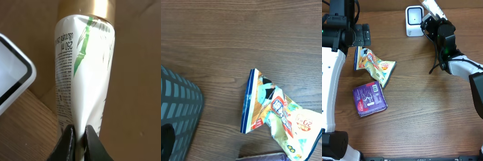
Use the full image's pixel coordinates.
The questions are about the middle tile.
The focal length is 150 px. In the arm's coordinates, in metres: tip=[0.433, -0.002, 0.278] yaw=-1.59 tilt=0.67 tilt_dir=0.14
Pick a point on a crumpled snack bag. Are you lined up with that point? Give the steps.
Crumpled snack bag: at (283, 113)
Spot straight below the gripper: (260, 118)
Gap right in the picture ≈ 0.047 m
Gap up in the picture ≈ 0.009 m
Picture right, in the arm's axes = (cos(yaw), sin(yaw)) = (cos(-1.59), sin(-1.59)) = (-0.019, -1.000)
Picture up, in the arm's axes = (-sin(yaw), cos(yaw)) = (1.000, -0.019)
Move = gap right · picture right + gap up · picture up = 0.047 · (-0.019, -1.000) + 0.009 · (1.000, -0.019) = (0.008, -0.047) m
Target = tip + move = (0.433, -0.002) + (0.008, -0.047) = (0.441, -0.049) m
Length of the move = √(0.008² + (-0.047)²) = 0.048 m
Lined up (within 0.02 m)? 0.048 ≥ 0.02, so no
